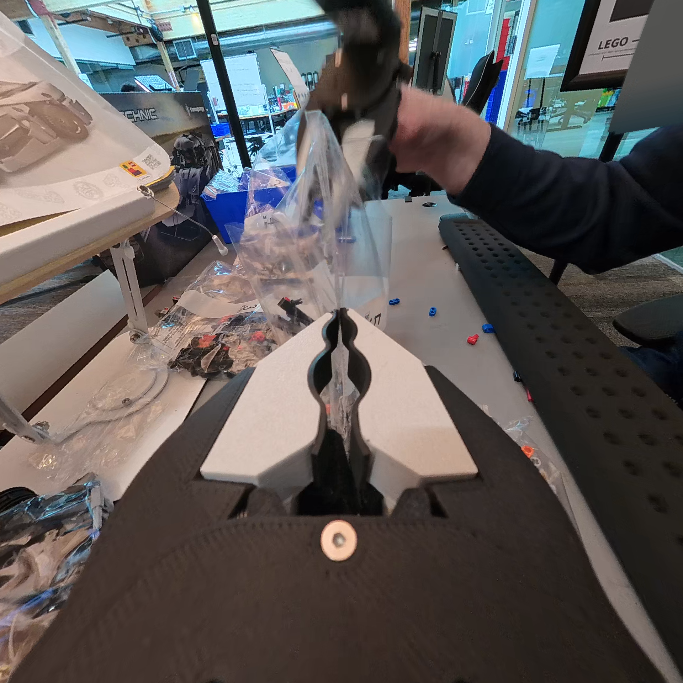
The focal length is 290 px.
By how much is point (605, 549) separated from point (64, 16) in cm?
884.7

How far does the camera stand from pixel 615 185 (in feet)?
1.062

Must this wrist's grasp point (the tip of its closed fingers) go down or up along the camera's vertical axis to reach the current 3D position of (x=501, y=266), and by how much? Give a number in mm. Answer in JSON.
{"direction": "up", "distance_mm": 89}

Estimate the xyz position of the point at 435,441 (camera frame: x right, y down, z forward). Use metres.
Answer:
(0.023, 0.025, 0.071)

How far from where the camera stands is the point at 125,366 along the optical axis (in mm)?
338

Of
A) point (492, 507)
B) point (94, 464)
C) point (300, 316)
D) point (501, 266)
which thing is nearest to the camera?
point (492, 507)

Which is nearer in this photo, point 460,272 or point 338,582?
point 338,582

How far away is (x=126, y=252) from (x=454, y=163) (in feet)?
1.178

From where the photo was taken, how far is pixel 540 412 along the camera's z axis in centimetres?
24.8

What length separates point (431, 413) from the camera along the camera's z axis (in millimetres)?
78

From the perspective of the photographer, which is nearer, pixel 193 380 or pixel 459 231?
pixel 193 380

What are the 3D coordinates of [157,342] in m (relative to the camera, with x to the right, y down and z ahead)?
(-0.221, 0.001, 0.344)

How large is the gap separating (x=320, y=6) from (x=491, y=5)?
5.894 meters

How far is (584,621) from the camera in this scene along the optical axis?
4.3 cm

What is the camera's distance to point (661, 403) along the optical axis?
22.4 cm

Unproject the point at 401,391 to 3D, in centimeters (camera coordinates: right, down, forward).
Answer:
(1.8, 1.5, 8.5)

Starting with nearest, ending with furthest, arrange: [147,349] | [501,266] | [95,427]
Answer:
[95,427] → [147,349] → [501,266]

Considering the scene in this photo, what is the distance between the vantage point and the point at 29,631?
0.504ft

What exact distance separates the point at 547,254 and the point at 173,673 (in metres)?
0.480

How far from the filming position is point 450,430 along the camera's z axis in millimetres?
73

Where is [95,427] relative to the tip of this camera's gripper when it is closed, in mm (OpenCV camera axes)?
(-239, 99, 127)

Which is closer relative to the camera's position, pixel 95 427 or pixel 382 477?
pixel 382 477

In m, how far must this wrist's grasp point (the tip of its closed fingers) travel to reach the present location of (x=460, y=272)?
0.359

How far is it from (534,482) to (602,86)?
886 millimetres

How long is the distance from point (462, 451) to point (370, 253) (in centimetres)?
13.3

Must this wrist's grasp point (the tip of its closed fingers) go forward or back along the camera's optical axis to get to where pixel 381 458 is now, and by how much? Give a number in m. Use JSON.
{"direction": "back", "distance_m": 0.084}

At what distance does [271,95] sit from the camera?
4946mm
